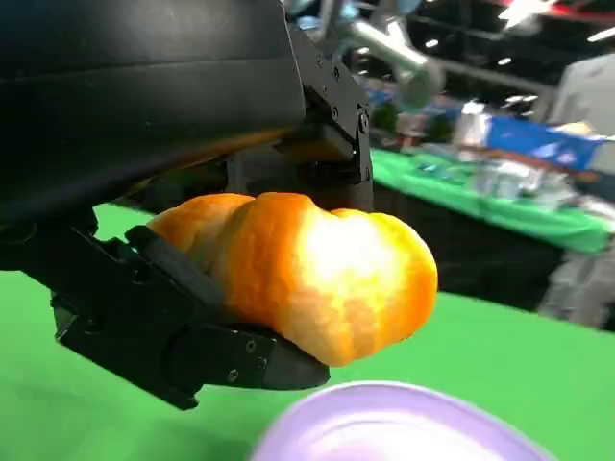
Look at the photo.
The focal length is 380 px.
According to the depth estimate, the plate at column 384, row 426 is 242 mm from the camera.
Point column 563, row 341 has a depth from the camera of 431 mm.
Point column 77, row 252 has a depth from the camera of 73 mm.
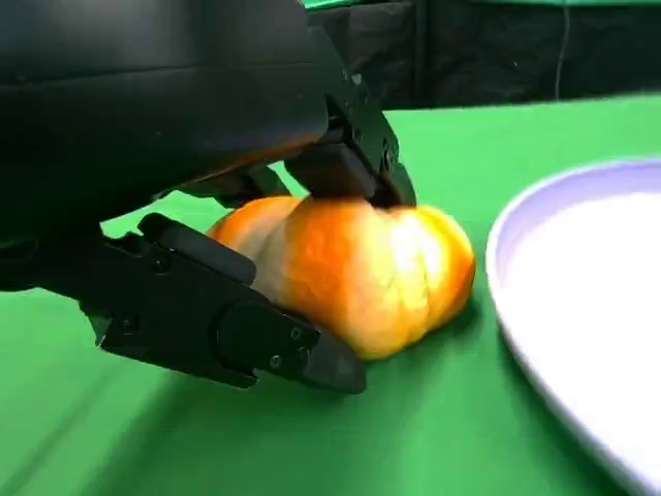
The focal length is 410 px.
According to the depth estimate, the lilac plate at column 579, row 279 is 162 mm from the camera.
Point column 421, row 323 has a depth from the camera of 133 mm.
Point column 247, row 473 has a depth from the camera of 113 mm.
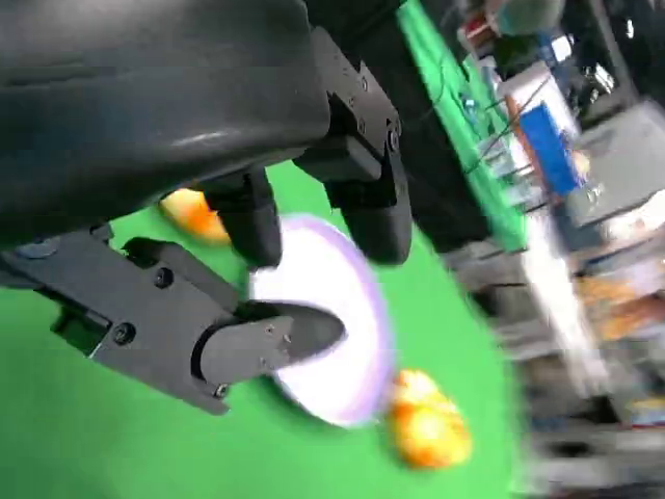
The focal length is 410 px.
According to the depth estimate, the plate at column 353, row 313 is 448 mm from the camera.
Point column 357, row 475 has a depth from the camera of 363 mm.
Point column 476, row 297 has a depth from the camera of 2875 mm.
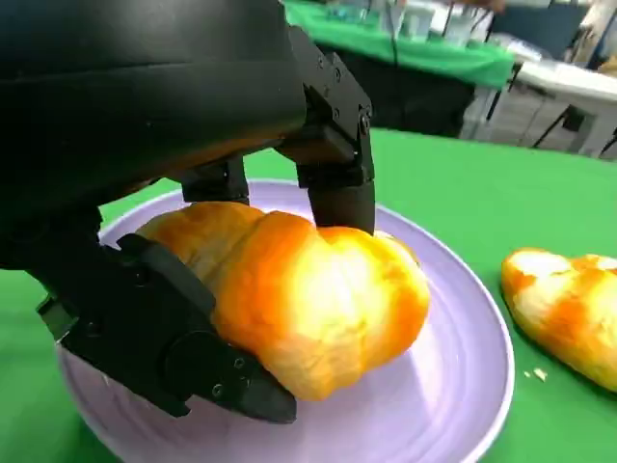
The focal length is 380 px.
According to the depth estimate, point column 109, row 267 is 75 mm from the camera.
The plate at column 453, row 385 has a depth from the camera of 163 mm.
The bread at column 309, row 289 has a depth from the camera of 105 mm.
